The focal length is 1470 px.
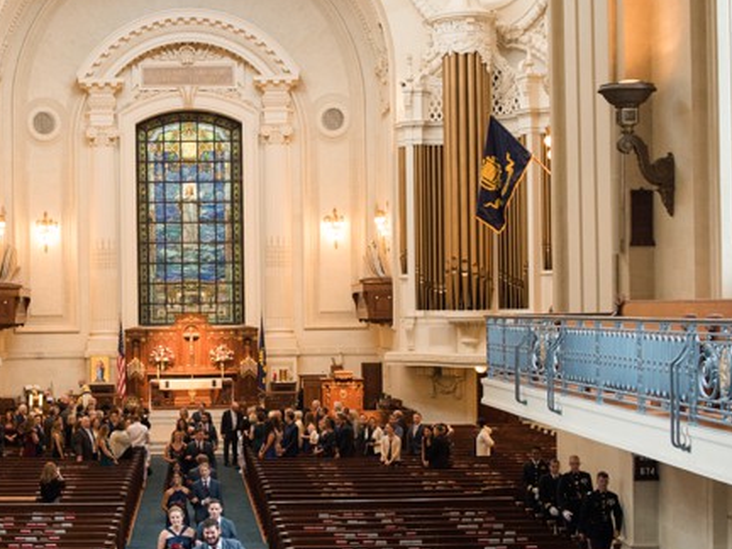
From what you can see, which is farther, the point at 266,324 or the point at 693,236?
the point at 266,324

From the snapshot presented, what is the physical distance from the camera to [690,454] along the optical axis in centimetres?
1179

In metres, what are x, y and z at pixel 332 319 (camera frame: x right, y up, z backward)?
(-0.85, -1.14, -37.44)

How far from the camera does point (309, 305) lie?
37.5 metres

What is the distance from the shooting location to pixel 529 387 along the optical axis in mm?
17261

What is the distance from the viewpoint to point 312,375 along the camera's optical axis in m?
36.7

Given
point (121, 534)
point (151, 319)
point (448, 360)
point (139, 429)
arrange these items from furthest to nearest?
point (151, 319)
point (448, 360)
point (139, 429)
point (121, 534)

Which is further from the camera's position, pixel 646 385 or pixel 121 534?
pixel 121 534

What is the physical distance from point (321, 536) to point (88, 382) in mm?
19891

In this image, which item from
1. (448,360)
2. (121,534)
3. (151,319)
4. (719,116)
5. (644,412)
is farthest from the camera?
(151,319)

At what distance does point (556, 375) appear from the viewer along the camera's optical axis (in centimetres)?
1605

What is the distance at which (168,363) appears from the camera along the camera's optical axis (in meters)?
37.0

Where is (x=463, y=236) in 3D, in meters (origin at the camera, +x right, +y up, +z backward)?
(2.11, 0.83, -32.75)

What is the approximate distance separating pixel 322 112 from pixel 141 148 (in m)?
4.84

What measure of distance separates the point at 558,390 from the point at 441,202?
18001 mm

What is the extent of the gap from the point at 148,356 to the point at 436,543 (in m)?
20.7

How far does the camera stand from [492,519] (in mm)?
18956

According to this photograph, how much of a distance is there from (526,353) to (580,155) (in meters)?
3.42

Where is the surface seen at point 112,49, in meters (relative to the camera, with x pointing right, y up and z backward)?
(-6.44, 5.74, -37.07)

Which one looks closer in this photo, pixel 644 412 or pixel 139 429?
pixel 644 412

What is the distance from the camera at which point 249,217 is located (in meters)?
37.8

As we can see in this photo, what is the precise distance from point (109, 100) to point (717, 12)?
23140 millimetres

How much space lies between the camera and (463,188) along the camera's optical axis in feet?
108
